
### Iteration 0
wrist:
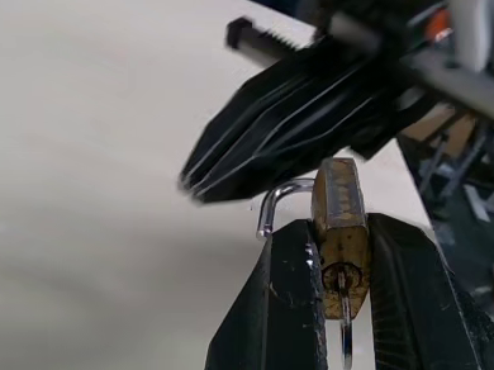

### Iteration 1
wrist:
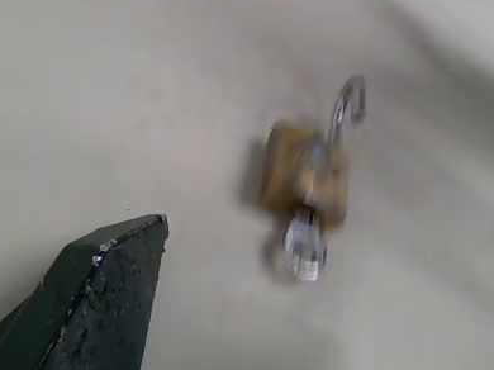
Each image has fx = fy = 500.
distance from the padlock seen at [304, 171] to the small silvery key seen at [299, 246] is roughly 2 cm
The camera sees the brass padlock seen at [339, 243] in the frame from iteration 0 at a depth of 9 cm.
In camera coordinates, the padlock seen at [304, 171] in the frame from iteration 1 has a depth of 12 cm.
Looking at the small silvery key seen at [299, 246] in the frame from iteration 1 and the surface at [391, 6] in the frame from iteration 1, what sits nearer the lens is the small silvery key seen at [299, 246] in the frame from iteration 1.
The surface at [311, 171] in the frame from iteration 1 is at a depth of 12 cm.
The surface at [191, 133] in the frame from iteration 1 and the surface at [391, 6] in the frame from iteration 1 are 14 cm apart.
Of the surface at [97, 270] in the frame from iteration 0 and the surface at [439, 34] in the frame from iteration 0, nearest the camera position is the surface at [439, 34] in the frame from iteration 0.
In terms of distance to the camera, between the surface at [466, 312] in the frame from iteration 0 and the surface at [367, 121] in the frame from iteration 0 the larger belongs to the surface at [367, 121] in the frame from iteration 0.
